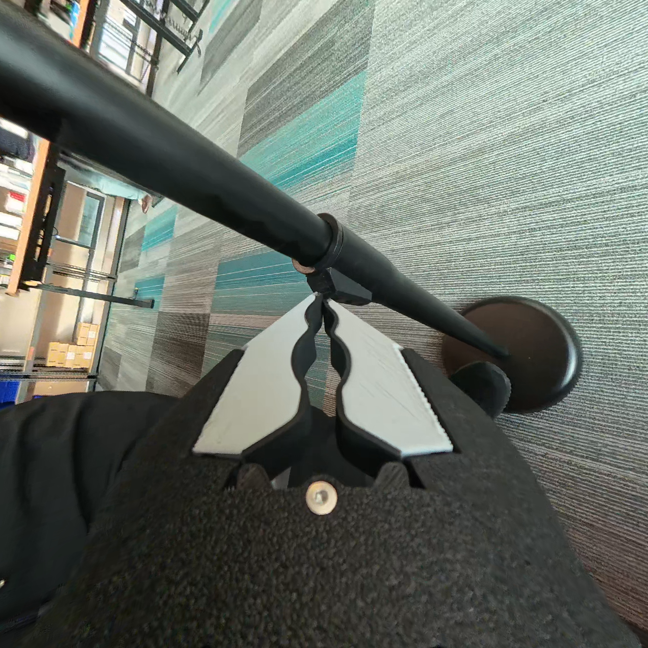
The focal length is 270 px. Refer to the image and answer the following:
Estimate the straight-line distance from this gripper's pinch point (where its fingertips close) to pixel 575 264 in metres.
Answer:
0.63

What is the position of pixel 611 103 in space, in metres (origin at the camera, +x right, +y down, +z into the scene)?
(0.559, -0.429, 0.529)

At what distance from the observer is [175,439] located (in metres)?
0.07

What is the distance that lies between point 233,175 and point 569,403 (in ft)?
2.19

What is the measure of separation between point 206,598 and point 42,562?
0.30 m

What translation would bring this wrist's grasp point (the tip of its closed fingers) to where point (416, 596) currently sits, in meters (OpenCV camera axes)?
(0.014, 0.054, -0.112)

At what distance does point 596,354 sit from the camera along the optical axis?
1.616ft

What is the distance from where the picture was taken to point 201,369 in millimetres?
1519

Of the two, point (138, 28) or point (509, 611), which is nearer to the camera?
point (509, 611)

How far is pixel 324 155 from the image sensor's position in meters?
1.08

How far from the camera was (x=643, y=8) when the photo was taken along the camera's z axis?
1.702 ft

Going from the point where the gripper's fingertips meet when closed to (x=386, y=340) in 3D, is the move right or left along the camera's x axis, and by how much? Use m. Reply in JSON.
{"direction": "right", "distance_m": 0.023}

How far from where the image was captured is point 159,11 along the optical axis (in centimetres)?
353.4

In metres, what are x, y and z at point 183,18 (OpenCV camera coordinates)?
(-1.618, -3.510, 3.123)

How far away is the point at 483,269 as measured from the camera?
2.095ft

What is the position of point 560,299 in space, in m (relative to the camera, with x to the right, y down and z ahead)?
(0.467, -0.048, 0.537)

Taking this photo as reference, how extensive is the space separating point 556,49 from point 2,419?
1139 millimetres

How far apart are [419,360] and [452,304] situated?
653mm

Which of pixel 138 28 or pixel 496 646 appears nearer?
pixel 496 646

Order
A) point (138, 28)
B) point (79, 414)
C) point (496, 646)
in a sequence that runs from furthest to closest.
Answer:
point (138, 28) → point (79, 414) → point (496, 646)

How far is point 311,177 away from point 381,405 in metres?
1.22

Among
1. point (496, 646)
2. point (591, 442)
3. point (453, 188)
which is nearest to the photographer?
point (496, 646)

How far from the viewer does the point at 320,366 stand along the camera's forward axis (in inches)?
36.49

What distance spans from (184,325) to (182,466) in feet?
6.33

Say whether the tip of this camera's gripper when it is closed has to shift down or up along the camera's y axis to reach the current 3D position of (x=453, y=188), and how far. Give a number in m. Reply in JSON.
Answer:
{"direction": "up", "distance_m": 0.343}

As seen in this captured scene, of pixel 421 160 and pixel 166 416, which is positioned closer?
pixel 166 416

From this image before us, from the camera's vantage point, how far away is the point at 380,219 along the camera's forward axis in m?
0.86
